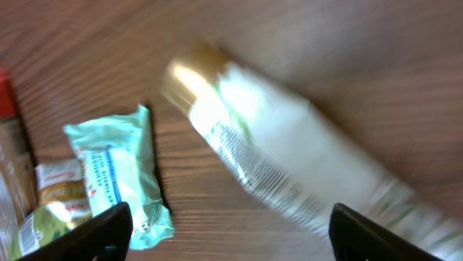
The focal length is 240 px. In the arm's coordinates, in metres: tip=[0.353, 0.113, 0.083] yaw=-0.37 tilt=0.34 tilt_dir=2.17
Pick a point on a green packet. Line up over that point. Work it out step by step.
Green packet: at (110, 140)
Spot straight below the gripper: (255, 164)
Offset right in the image ≈ -0.122 m
Offset up in the image ≈ 0.002 m
Image right, in the arm's axes = (cos(yaw), sin(yaw)) = (cos(-0.37), sin(-0.37)) = (0.932, -0.362)
Image up, in the arm's axes = (-sin(yaw), cos(yaw)) = (0.362, 0.932)
Move = offset right × image right + offset up × image up = -0.122 × (0.932, -0.362) + 0.002 × (0.362, 0.932) = (-0.113, 0.046) m
Target = tip + move = (0.353, 0.113) + (-0.113, 0.046) = (0.240, 0.159) m
Length of the move = √((-0.113)² + 0.046²) = 0.122 m
Lined up already (within 0.02 m)? 0.122 ≥ 0.02, so no
